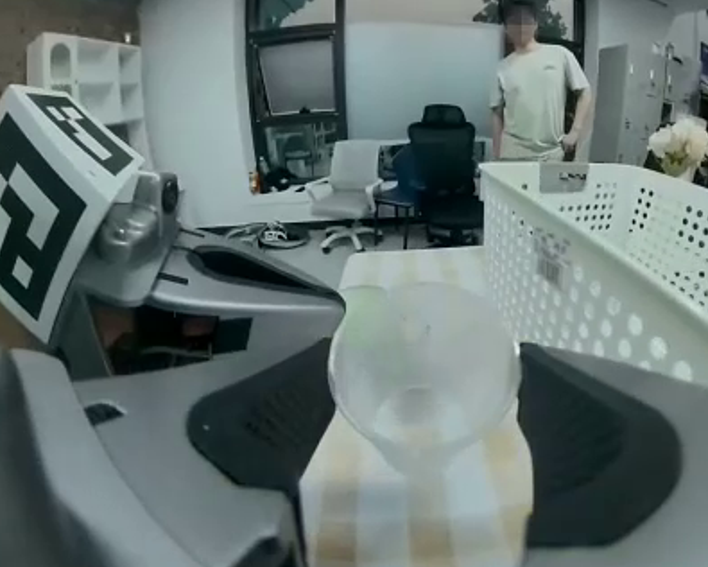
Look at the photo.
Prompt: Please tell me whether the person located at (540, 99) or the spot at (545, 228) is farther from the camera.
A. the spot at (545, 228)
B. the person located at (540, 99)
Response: B

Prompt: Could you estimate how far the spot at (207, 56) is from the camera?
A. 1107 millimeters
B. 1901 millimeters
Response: B

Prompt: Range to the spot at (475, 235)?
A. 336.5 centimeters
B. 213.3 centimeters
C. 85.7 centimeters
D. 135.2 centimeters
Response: B

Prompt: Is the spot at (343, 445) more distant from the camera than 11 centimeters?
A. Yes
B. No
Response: A

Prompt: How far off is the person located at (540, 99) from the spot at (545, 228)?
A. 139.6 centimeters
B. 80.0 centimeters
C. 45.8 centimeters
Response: A

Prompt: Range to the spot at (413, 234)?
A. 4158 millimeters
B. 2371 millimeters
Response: B

